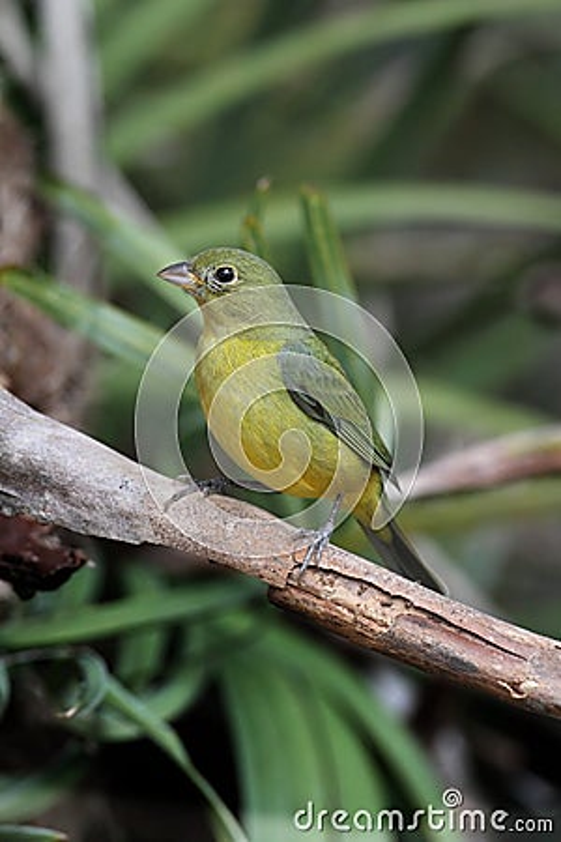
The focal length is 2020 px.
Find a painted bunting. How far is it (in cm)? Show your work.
Position in the image: (287, 397)
Edges: (193, 259), (432, 588)
Size in pixels = √((432 - 193)² + (588 - 259)²) = 407 px
Real size ≈ 12.0 cm
Distance = focal length · real size / size in pixels = 2020 · 12.0 / 407 = 59.6 cm
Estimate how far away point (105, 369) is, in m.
0.89
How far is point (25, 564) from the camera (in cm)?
58.2
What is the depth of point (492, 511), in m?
0.78
